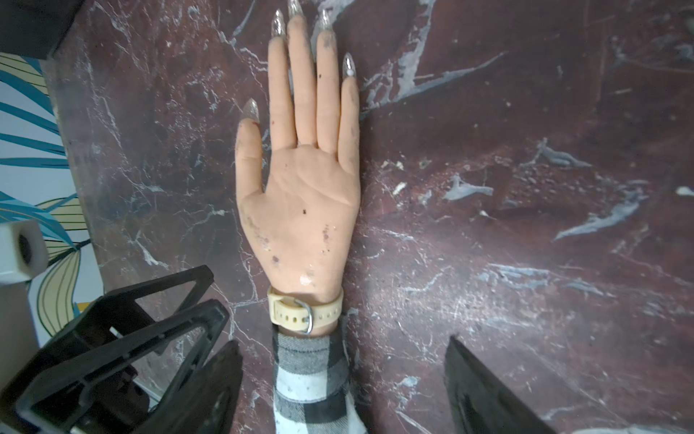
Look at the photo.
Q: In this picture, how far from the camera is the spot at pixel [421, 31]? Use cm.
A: 14.0 cm or so.
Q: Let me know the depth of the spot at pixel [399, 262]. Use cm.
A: About 17.3 cm.
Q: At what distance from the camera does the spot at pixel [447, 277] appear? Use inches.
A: The spot at pixel [447, 277] sits about 6.3 in away.
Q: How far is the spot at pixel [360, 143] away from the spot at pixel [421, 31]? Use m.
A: It comes to 0.069 m.
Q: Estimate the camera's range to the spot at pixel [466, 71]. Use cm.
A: About 13.3 cm.
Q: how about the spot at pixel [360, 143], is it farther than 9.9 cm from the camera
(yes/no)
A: Yes
